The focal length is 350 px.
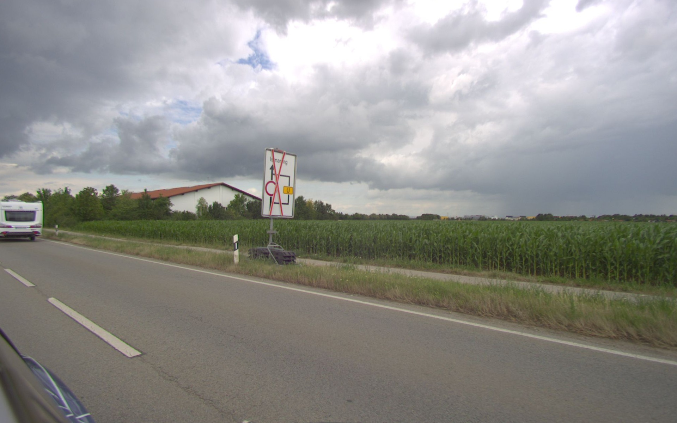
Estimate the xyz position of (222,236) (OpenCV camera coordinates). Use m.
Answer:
(-7.26, 1.68, 23.10)

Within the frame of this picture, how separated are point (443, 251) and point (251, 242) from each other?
12.0 m

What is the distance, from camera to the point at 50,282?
8.36 m

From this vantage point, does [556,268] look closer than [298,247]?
Yes

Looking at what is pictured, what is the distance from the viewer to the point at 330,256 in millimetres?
17577

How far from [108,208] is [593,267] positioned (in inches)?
2869

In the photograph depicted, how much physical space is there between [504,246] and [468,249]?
3.86 feet

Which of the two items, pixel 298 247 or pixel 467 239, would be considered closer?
pixel 467 239

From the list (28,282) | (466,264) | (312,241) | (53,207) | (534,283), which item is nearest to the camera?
(28,282)

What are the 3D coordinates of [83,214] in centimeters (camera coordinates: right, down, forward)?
(-3977, 62, 5598)

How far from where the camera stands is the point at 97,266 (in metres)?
11.7

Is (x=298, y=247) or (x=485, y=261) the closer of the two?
(x=485, y=261)

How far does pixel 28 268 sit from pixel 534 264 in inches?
654

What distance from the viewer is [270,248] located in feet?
65.6

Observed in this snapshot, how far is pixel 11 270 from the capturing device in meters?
10.5

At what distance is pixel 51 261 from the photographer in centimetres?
1319

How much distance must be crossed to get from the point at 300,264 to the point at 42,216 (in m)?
21.3

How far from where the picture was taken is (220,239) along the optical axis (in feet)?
76.2

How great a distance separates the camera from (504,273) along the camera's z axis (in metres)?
11.8

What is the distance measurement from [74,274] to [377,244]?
448 inches

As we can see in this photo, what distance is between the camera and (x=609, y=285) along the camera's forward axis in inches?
365

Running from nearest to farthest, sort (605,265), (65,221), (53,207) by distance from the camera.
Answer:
(605,265) < (65,221) < (53,207)

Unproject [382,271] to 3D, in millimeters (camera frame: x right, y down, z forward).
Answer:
(1771, 2130, 12667)
